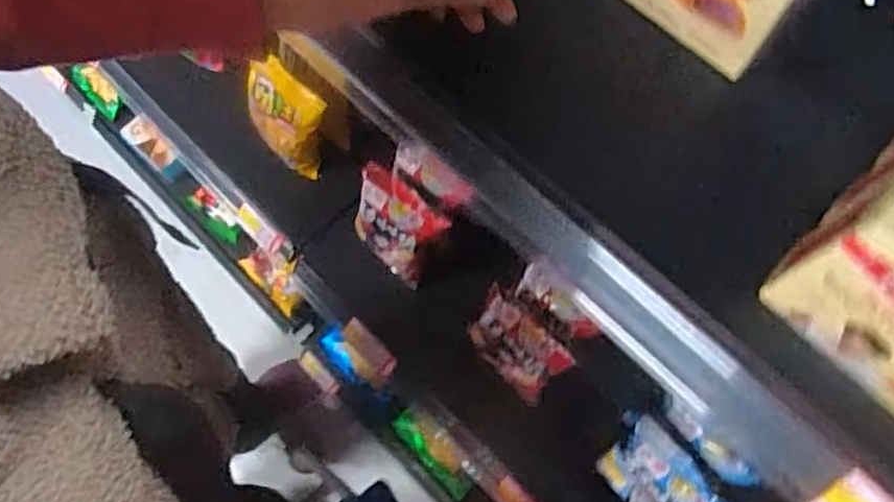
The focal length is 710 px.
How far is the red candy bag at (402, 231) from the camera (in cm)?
94.8
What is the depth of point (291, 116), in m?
0.985
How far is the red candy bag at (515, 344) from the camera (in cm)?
88.8
